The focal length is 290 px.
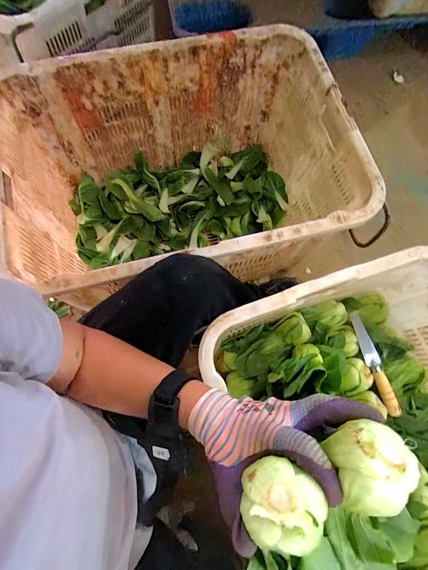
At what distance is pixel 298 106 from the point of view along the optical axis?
71.8 centimetres

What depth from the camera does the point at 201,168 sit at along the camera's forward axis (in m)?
0.881

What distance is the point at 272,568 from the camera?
0.685 feet

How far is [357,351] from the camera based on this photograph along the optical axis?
594 mm

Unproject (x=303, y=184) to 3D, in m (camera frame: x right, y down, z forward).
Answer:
(0.230, -0.256, 0.760)

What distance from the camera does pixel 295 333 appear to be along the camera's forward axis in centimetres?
56.8

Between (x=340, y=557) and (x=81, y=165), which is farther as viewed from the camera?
(x=81, y=165)

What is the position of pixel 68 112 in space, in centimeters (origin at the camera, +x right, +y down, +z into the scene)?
(-33.3, -39.2, 67.3)

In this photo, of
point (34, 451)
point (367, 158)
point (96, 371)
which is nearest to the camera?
point (34, 451)

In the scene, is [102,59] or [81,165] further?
[81,165]

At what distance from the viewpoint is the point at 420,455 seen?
0.549 metres

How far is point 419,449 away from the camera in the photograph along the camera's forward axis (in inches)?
21.25

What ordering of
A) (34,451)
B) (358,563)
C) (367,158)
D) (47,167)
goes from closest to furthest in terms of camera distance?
(34,451) → (358,563) → (367,158) → (47,167)

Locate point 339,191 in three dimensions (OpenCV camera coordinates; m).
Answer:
(0.267, -0.198, 0.633)

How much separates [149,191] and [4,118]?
1.156ft

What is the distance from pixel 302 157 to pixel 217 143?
0.267 m

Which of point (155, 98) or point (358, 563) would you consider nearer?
point (358, 563)

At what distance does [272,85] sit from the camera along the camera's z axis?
0.733 meters

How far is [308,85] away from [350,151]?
189mm

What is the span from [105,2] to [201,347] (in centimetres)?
78.9

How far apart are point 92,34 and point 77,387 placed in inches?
34.44

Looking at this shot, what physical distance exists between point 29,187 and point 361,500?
0.751 m

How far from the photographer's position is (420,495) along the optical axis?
20.38 inches
